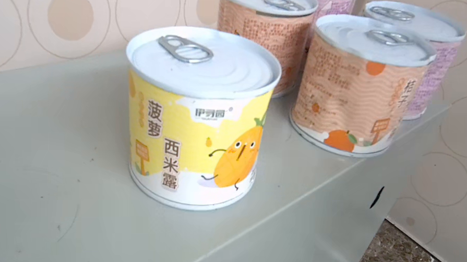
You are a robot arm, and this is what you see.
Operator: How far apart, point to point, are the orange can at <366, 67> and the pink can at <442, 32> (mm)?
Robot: ~105 mm
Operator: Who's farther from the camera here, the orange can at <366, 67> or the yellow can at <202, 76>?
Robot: The orange can is more distant.
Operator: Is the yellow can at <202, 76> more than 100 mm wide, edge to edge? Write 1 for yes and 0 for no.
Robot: 0
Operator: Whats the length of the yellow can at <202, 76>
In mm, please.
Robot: 93 mm end to end.
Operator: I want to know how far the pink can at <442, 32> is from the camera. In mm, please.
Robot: 254 mm, roughly.
